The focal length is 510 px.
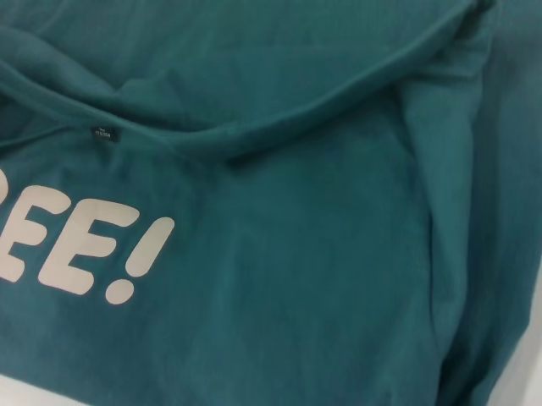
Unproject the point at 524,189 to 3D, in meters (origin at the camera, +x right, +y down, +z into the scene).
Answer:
(0.111, -0.006, 0.232)

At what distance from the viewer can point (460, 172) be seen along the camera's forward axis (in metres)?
0.23

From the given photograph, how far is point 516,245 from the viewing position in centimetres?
22.0

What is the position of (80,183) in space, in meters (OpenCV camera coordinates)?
(-0.110, -0.011, 0.289)

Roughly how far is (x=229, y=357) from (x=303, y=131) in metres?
0.11

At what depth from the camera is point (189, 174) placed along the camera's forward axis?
276 mm

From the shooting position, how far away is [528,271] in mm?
213

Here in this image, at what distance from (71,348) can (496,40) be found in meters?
0.26

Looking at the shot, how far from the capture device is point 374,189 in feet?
0.80

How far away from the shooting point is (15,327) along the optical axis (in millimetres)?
252

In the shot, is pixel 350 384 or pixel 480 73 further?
pixel 480 73

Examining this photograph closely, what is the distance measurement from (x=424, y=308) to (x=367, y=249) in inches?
1.38

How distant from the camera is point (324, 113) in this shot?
9.73 inches

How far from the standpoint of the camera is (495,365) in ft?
0.66

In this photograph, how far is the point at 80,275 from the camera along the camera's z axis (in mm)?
256

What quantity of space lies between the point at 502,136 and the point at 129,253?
19.0 centimetres

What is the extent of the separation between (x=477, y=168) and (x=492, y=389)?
9.8 cm

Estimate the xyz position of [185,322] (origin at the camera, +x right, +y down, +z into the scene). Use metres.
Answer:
(-0.041, 0.054, 0.233)

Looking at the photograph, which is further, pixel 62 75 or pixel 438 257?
pixel 62 75

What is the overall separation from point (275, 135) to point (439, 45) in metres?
0.09
